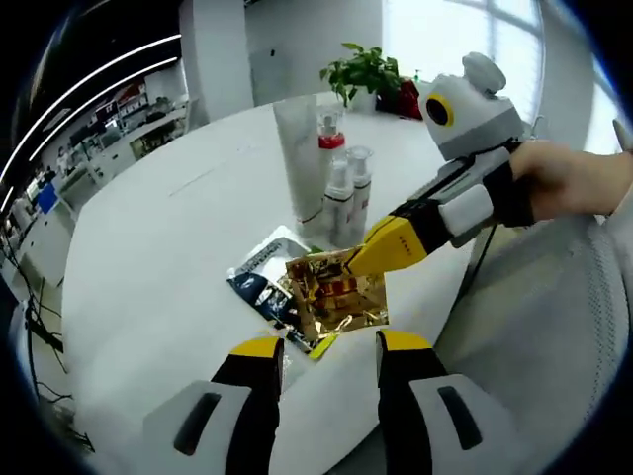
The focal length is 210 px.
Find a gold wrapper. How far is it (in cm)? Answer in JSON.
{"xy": [337, 302], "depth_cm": 13.8}
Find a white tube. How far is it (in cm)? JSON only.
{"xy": [295, 114], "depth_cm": 18.1}
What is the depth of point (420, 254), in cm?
11.3
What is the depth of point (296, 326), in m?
0.211
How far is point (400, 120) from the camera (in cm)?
77.2
